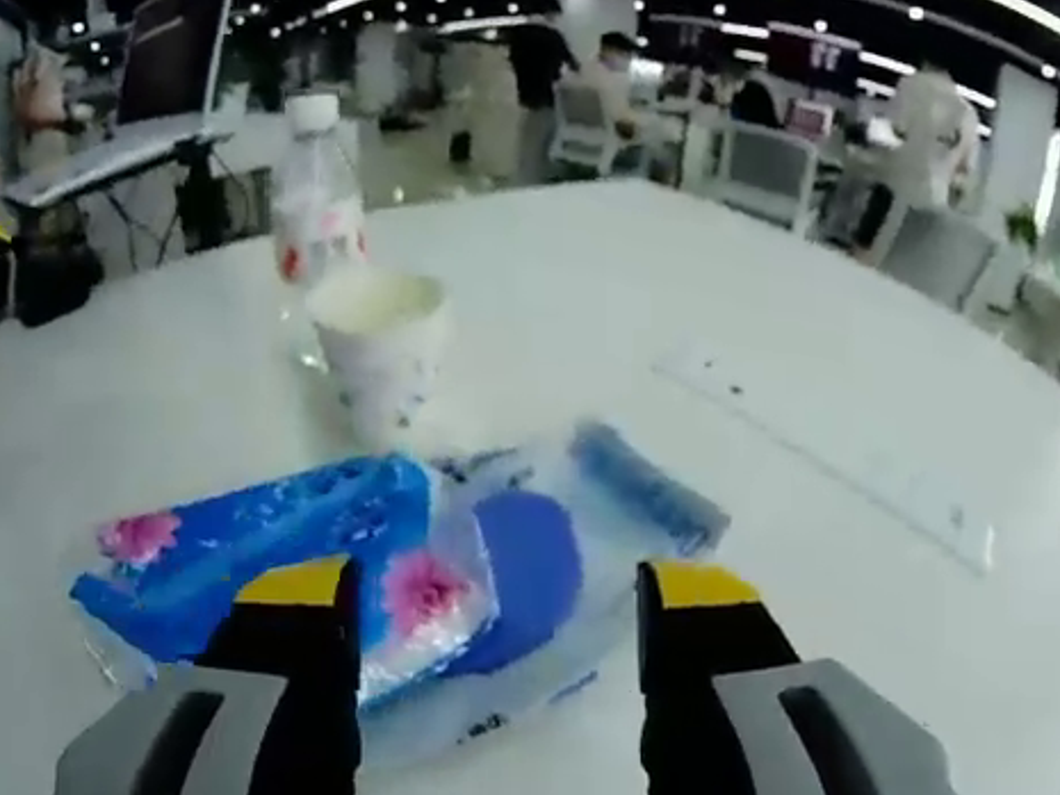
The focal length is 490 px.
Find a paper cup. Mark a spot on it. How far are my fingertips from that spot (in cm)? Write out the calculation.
Where the fingertips would meet: pixel (535, 550), depth ≈ 12.8 cm
Paper cup: pixel (386, 390), depth ≈ 22.3 cm
Forward = object depth − fingertip depth = 22.3 − 12.8 = 9.5 cm
Right of the fingertips ≈ -6.2 cm
Down from the fingertips ≈ -3.8 cm
Distance = √(forward² + right² + down²) = √(9.5² + (-6.2)² + (-3.8)²) = 12.0 cm
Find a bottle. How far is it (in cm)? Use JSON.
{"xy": [315, 178], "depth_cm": 24.8}
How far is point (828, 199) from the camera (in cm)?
214.8
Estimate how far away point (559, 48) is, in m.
2.748
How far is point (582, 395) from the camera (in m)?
0.300
